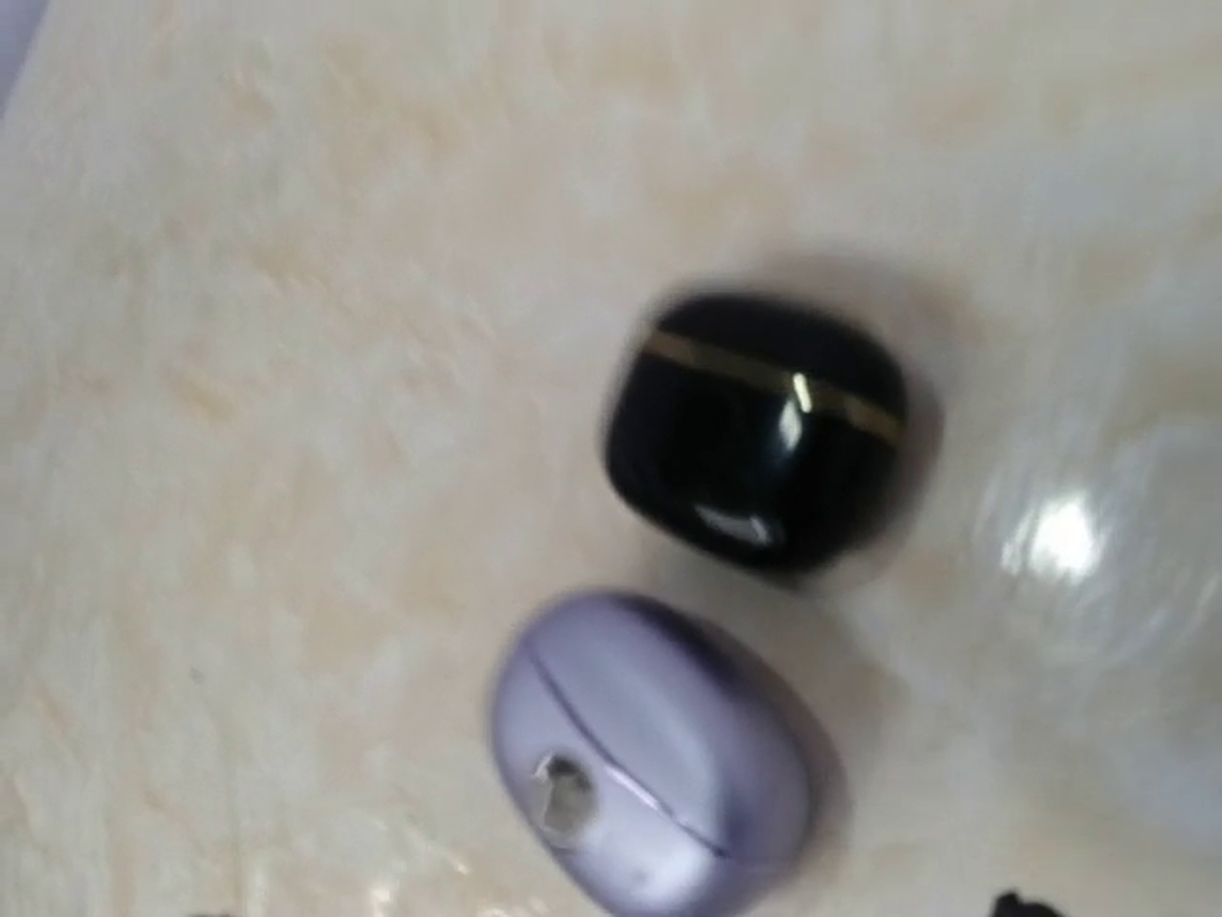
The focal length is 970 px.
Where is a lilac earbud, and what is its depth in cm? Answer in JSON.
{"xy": [652, 763], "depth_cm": 14.7}
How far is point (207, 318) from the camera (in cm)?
32.9
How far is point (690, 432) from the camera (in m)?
0.162
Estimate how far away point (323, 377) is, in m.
0.273
